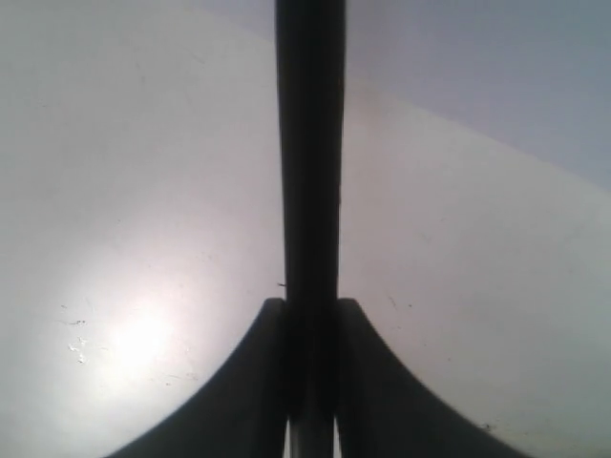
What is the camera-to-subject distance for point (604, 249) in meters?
0.164

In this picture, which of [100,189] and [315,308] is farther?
[100,189]

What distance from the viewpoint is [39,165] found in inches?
7.65

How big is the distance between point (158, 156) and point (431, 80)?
0.104 metres

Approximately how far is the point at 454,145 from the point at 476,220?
0.110 ft

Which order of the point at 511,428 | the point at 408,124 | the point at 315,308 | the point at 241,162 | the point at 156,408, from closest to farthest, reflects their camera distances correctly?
the point at 315,308
the point at 408,124
the point at 241,162
the point at 511,428
the point at 156,408

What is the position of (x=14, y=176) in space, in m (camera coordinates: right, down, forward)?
(-0.123, -0.013, 0.202)

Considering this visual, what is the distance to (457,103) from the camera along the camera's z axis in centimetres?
14.0

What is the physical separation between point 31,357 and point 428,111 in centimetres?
31.6

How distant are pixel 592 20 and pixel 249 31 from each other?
9.0 centimetres

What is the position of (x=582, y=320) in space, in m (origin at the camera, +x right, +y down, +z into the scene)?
(0.112, 0.045, 0.190)

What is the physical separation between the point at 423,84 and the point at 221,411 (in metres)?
0.106

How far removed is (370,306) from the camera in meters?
0.215

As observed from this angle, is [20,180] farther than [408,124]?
Yes

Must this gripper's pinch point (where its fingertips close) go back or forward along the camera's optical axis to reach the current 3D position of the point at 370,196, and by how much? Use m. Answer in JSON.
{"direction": "forward", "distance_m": 0.052}

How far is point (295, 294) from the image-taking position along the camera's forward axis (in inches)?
4.29

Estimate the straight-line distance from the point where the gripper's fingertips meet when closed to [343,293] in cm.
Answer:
9.6

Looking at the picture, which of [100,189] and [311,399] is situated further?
[100,189]

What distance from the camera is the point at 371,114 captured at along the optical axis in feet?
0.488

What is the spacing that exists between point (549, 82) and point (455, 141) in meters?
0.030

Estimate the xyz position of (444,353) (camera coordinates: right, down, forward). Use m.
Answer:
(0.067, 0.070, 0.227)

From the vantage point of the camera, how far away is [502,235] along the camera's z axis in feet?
0.558

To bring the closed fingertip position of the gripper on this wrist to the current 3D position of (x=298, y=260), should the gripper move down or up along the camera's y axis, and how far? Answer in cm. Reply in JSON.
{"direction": "up", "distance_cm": 2.0}

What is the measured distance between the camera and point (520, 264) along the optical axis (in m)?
0.178

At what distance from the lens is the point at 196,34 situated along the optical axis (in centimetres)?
14.4

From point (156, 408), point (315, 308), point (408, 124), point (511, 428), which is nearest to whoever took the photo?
point (315, 308)

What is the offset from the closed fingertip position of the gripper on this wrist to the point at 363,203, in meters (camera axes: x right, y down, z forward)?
(0.020, -0.033, 0.055)
